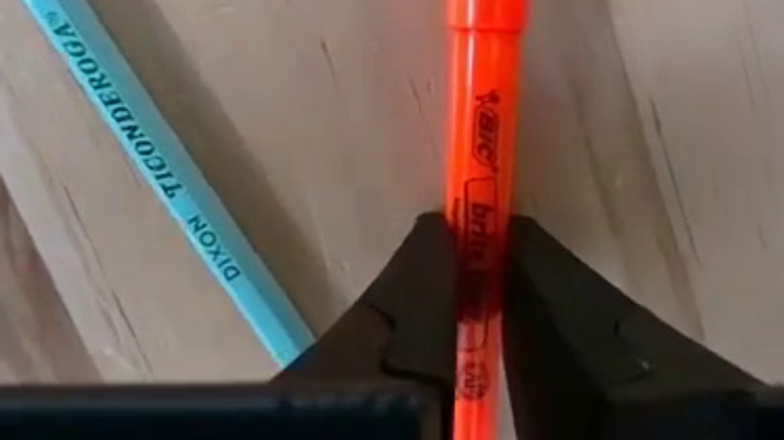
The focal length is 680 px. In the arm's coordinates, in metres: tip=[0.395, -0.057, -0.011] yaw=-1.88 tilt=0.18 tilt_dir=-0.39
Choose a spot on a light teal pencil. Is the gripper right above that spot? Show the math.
Light teal pencil: at (59, 26)
Where the gripper would land: (489, 252)
Error right in the picture ≈ -0.062 m
Error up in the picture ≈ 0.036 m
Picture right, in the arm's axes = (cos(yaw), sin(yaw)) = (cos(-1.88), sin(-1.88)) = (-0.304, -0.953)
Picture up, in the arm's axes = (-sin(yaw), cos(yaw)) = (0.953, -0.304)
Move = error right × picture right + error up × picture up = -0.062 × (-0.304, -0.953) + 0.036 × (0.953, -0.304) = (0.053, 0.048) m
New position = tip + move = (0.395, -0.057) + (0.053, 0.048) = (0.448, -0.009) m
Distance to move = √(0.053² + 0.048²) = 0.072 m
Lined up (within 0.02 m)? 0.072 ≥ 0.02, so no
